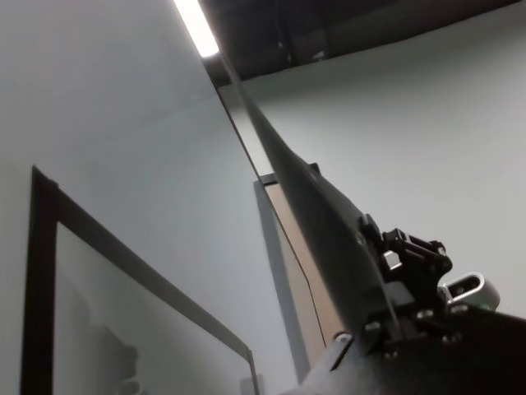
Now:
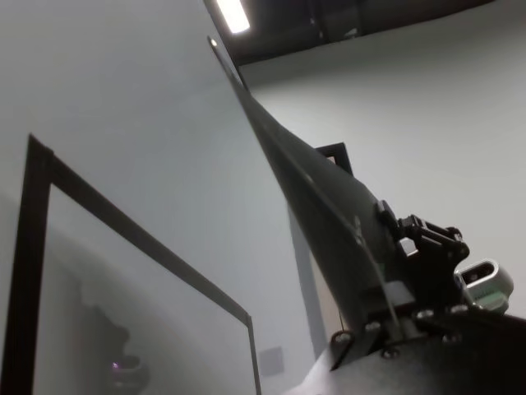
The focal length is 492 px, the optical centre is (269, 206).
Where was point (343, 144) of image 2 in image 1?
[316, 164]
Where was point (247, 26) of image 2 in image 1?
[217, 51]
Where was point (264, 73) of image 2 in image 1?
[234, 96]
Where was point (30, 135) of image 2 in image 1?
[34, 168]
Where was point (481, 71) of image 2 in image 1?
[446, 90]
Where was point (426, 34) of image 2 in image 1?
[391, 56]
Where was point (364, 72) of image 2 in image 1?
[333, 94]
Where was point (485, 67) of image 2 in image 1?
[450, 86]
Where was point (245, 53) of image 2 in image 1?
[214, 76]
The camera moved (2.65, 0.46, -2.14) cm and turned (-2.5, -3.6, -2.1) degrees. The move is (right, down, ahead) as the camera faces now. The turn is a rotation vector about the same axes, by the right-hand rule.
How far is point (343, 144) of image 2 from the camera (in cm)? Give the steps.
Match in image 1: (316, 164)
Lens distortion: small
Without the rotation = (316, 164) rotated by (2.5, 3.6, 2.1) degrees = (350, 144)
Disparity in x = 350 − 343 = 7 px, too small to triangulate
Depth ≈ 218.4 cm
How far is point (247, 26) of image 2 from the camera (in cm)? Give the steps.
Match in image 1: (217, 51)
Lens distortion: small
Without the rotation = (217, 51) rotated by (2.5, 3.6, 2.1) degrees = (254, 27)
Disparity in x = 254 − 247 = 7 px, too small to triangulate
Depth ≈ 216.5 cm
